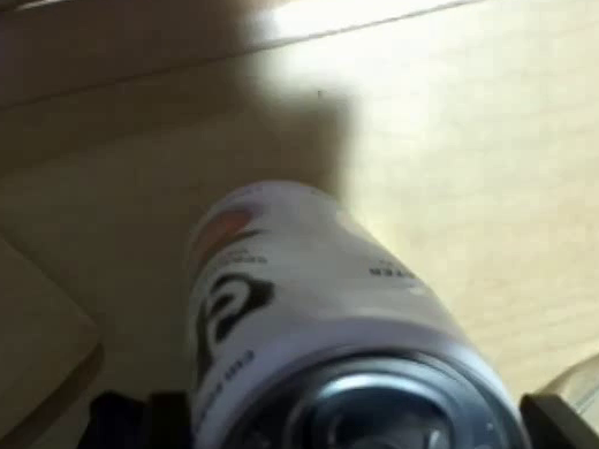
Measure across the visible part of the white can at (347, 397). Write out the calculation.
Actual size ≈ 5.4 cm
Edge pixels: (189, 397), (510, 397)
Size in pixels = 510 − 189 = 321 px
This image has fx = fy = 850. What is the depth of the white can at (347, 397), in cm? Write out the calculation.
Distance from the camera = focal length × actual size ÷ size in pixels = 850 × 5.4 ÷ 321 = 14.3 cm
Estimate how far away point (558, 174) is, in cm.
26.5
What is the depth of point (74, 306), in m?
0.27
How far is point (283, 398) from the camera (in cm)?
13.7
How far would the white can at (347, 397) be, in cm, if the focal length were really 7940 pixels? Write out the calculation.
Distance from the camera = focal length × actual size ÷ size in pixels = 7940 × 5.4 ÷ 321 = 133.6 cm
